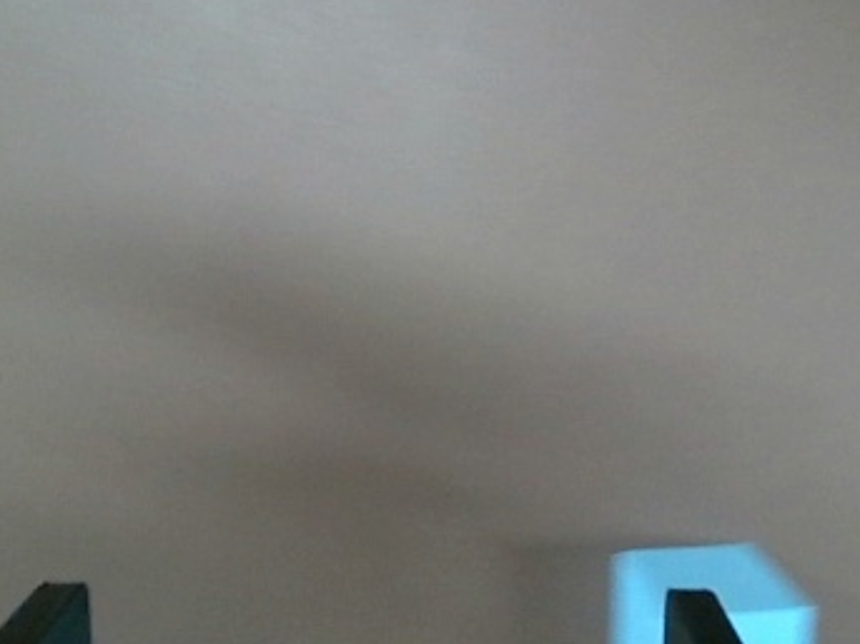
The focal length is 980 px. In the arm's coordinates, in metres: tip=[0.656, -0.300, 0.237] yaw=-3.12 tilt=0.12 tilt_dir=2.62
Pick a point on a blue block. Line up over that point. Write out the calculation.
Blue block: pixel (770, 610)
Going straight down, the gripper lands at: (357, 303)
Gap right in the image ~ 0.162 m
Gap up in the image ~ -0.126 m
Image right, in the arm's axes = (cos(yaw), sin(yaw)) = (cos(-3.12), sin(-3.12)) = (-1.000, -0.022)
Image up, in the arm's axes = (-sin(yaw), cos(yaw)) = (0.022, -1.000)
Move = gap right * image right + gap up * image up = 0.162 * (-1.000, -0.022) + (-0.126) * (0.022, -1.000) = (-0.165, 0.122) m
Target = tip + move = (0.656, -0.300) + (-0.165, 0.122) = (0.491, -0.178) m
Length of the move = sqrt((-0.165)**2 + 0.122**2) = 0.205 m
Already lined up (within 0.02 m)? 0.205 >= 0.02, so no
